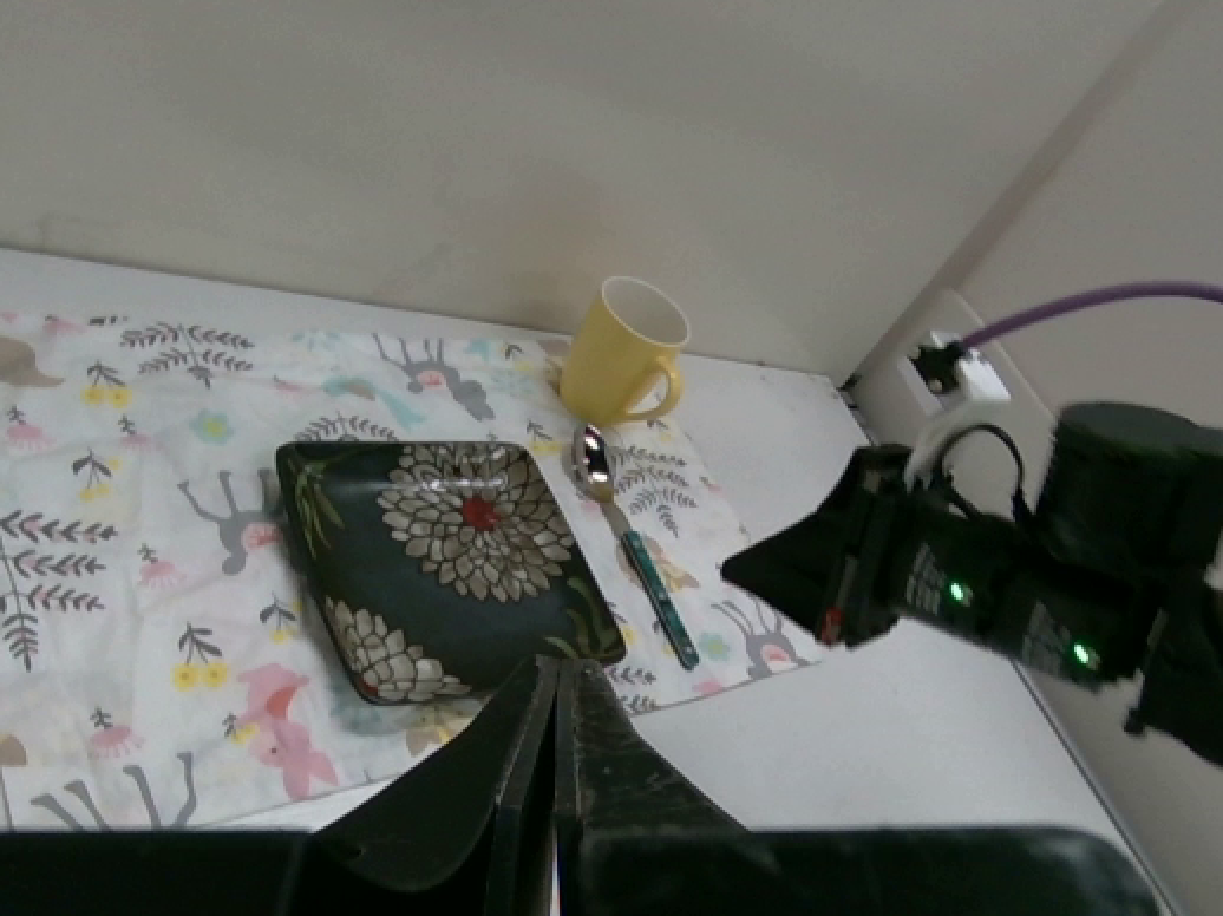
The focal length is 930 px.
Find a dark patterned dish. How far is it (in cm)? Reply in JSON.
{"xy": [440, 560], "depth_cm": 59.6}
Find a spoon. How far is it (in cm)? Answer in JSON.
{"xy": [593, 463], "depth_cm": 71.6}
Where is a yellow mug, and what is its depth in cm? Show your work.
Position in the image: (629, 336)
Edge pixels: (606, 424), (656, 289)
Apparent size = √((656 − 606)² + (424 − 289)²) = 144 px
True size ≈ 11.6 cm
Depth = focal length × true size / apparent size = 930 × 11.6 / 144 = 74.9 cm
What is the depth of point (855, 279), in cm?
92.3
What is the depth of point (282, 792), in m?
0.465
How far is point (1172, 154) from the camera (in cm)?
78.8
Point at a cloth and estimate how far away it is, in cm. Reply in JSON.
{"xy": [168, 688], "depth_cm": 46.8}
